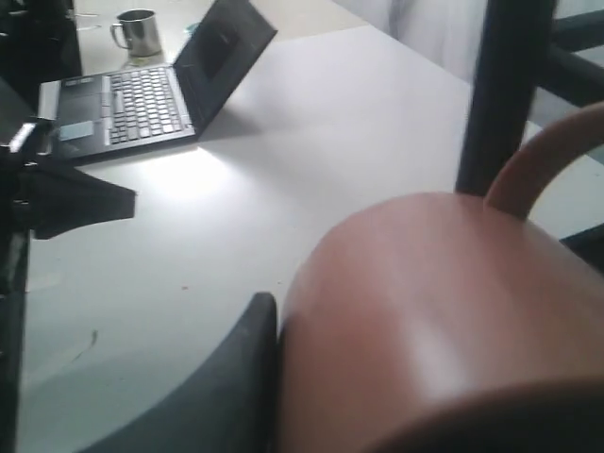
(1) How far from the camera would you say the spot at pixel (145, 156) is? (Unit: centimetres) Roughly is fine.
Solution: 70
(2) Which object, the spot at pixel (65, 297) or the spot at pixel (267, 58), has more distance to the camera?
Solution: spot at pixel (267, 58)
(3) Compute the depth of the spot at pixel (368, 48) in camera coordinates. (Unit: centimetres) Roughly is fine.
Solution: 94
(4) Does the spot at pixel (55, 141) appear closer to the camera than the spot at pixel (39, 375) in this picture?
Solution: No.
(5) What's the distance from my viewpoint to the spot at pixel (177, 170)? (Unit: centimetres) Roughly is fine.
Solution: 67
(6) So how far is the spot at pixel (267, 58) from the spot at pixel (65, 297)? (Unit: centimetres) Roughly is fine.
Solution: 63
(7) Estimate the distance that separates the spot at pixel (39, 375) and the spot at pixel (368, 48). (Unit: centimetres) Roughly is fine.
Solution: 79
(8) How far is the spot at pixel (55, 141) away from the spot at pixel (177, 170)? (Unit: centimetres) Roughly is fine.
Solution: 23
